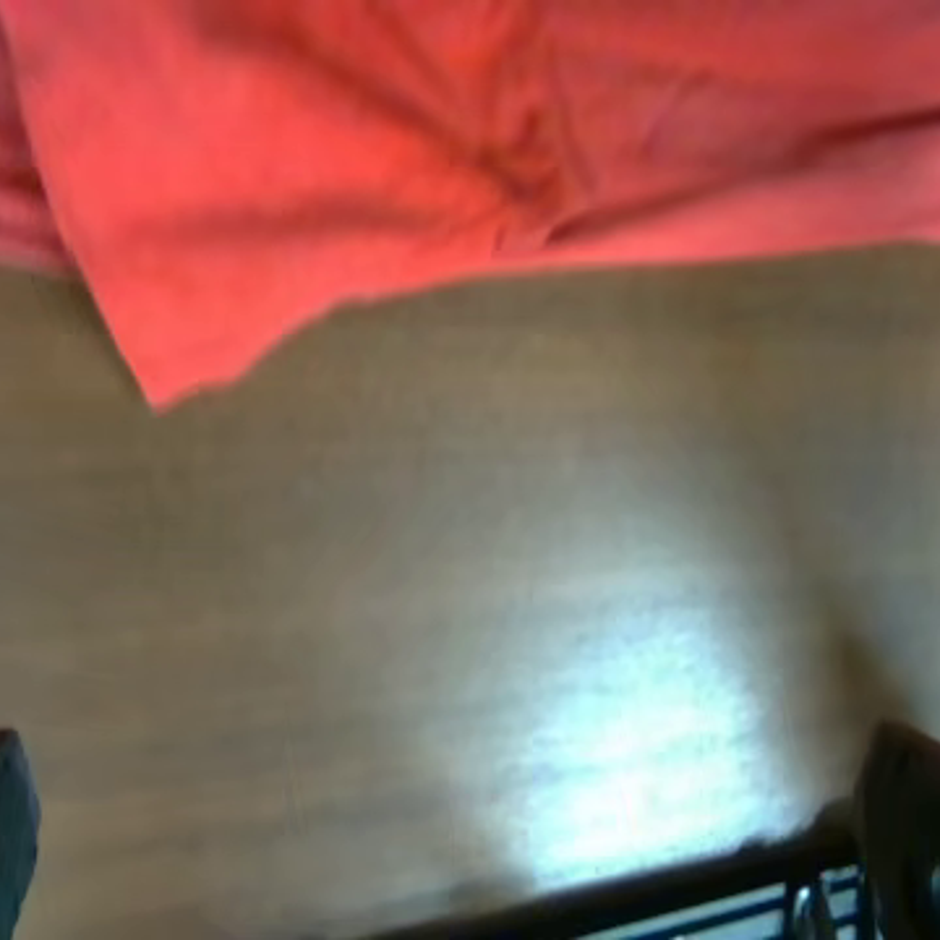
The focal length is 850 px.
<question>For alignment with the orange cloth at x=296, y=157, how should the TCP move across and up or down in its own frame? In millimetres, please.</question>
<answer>left 51 mm, up 42 mm</answer>
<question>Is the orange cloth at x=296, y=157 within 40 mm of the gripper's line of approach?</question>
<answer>no</answer>
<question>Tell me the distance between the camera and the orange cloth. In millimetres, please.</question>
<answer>approximately 281 mm</answer>
